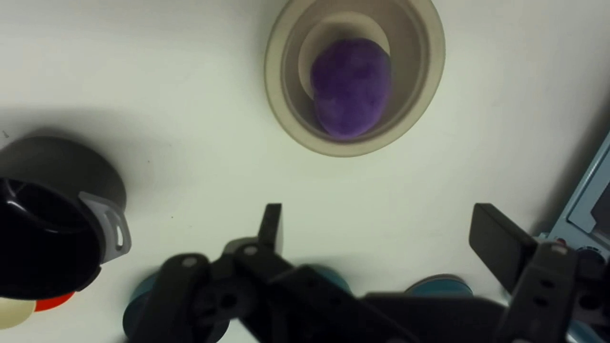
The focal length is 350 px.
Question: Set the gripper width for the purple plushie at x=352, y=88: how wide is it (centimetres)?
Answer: 6 cm

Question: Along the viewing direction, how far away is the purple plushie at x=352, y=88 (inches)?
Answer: 11 in

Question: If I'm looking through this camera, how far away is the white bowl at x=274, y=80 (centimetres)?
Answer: 28 cm

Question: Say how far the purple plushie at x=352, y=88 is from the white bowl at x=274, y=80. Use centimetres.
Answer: 6 cm

